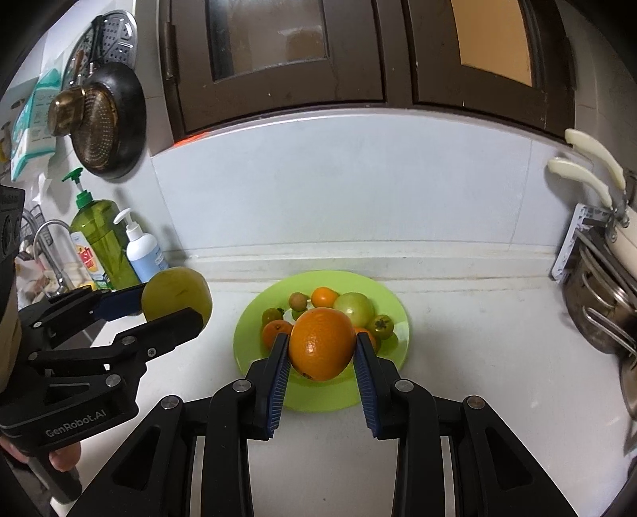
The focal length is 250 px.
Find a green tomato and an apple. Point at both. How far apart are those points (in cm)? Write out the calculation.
Green tomato: at (354, 308), depth ≈ 27.8 cm
Apple: at (176, 294), depth ≈ 12.6 cm
Difference across the image ≈ 12.6 cm
Depth difference = 27.8 - 12.6 = 15.2 cm
Straight-line distance = √(difference across the image² + depth difference²) = √(12.6² + 15.2²) = 19.7 cm
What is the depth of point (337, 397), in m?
0.224
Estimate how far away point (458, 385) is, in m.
0.225
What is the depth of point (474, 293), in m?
0.333
